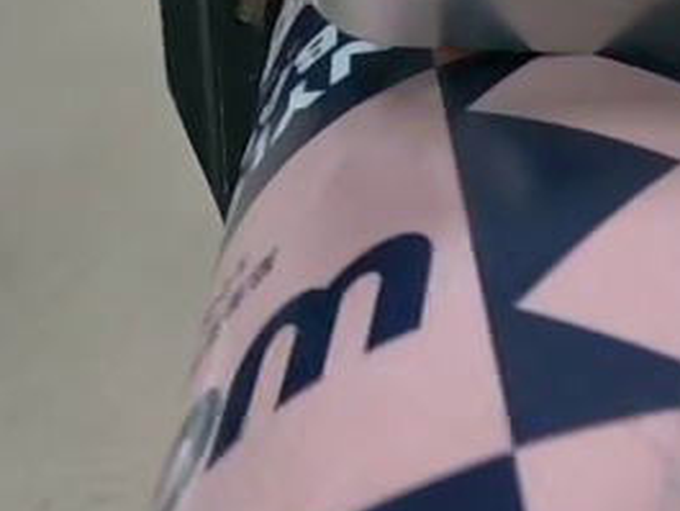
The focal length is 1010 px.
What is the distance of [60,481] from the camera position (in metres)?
0.165

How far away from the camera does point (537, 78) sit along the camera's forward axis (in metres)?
0.068

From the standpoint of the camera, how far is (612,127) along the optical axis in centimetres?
6.0

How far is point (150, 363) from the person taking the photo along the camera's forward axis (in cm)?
17.3

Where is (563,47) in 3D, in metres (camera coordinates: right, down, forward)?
(0.016, -0.015, 0.070)

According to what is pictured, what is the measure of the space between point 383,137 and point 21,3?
0.154 metres

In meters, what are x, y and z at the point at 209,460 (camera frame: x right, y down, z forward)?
(-0.007, 0.011, 0.056)

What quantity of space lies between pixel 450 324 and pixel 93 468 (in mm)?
127

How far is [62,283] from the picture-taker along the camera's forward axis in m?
0.179

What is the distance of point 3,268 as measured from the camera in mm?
180

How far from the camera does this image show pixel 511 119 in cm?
6.3

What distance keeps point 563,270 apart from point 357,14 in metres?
0.029

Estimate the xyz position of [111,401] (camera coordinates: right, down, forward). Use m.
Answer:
(-0.036, 0.024, 0.171)

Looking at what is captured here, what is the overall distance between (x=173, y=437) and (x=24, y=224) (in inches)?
1.85

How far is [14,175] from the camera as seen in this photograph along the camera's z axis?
0.187 m

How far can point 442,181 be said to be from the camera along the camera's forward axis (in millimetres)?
60

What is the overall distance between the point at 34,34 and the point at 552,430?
7.02 inches
